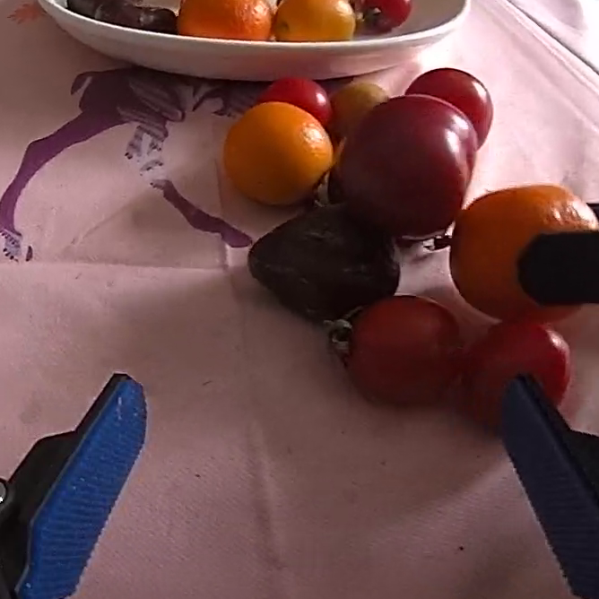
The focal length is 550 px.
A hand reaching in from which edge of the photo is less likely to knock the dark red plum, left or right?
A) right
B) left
B
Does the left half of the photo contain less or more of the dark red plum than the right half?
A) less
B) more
A
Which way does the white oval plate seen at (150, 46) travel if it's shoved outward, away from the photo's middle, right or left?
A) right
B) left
B
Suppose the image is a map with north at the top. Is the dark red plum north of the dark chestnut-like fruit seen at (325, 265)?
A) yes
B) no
A
